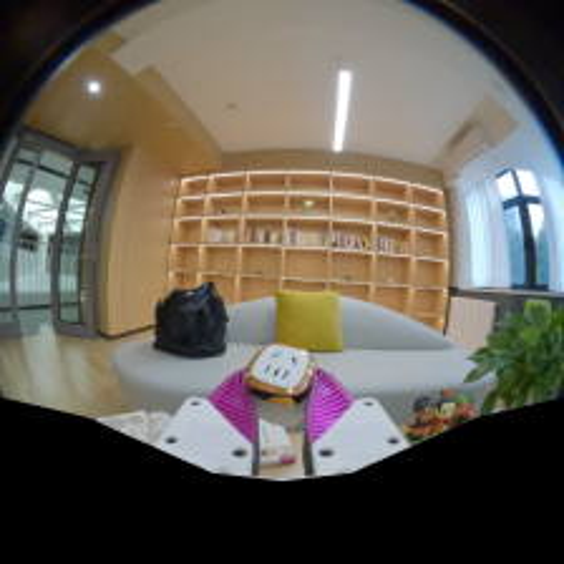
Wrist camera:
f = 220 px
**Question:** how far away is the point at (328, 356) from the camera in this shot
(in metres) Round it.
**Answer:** 1.12

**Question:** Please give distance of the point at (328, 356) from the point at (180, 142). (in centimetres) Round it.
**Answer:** 252

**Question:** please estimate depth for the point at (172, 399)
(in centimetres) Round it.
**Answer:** 64

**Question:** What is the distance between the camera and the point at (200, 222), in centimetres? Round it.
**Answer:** 287

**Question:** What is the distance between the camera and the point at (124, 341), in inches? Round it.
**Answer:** 70

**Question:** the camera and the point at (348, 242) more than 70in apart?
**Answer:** Yep

